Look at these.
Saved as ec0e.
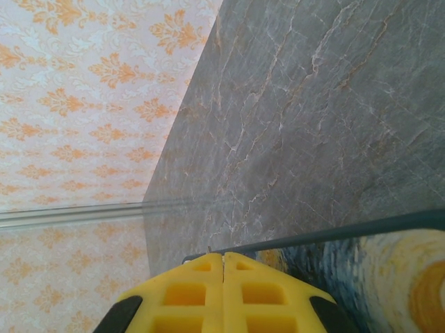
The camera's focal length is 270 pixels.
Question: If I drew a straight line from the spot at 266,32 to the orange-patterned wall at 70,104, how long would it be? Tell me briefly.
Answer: Roughly 298mm in a straight line.

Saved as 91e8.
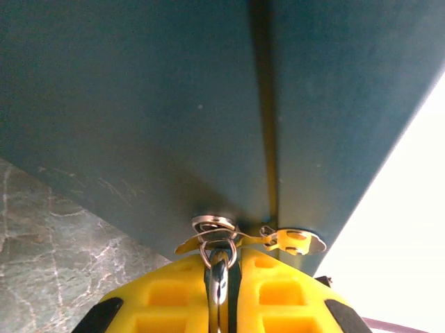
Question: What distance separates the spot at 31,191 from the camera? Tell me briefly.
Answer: Estimated at 92mm.

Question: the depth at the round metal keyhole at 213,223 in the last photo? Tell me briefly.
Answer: Roughly 80mm from the viewpoint.

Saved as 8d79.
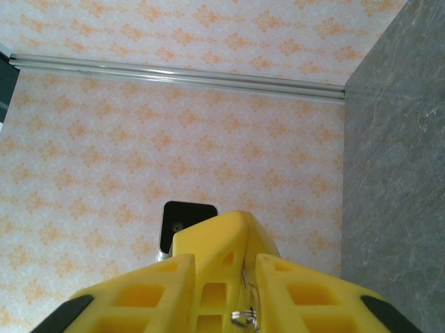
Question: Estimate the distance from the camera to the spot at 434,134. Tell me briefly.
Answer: Close to 337mm.

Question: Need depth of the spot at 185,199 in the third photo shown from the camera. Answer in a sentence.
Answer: I'd say 708mm.

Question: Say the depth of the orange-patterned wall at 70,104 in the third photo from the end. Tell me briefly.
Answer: 378mm from the camera.

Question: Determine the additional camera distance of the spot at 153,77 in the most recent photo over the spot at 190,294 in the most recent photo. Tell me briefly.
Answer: Something like 681mm.

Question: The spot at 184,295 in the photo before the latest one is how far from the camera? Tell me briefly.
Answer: 72mm.

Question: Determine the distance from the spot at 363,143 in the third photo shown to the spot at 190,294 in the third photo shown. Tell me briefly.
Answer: About 543mm.

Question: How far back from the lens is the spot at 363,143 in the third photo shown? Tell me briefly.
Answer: Depth: 541mm.

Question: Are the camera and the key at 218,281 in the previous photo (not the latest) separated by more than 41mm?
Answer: Yes.

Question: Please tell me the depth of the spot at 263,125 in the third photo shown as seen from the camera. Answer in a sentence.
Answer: Its depth is about 743mm.

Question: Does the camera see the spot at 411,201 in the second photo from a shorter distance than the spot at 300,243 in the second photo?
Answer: No.

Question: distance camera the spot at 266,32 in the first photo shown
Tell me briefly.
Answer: Estimated at 216mm.

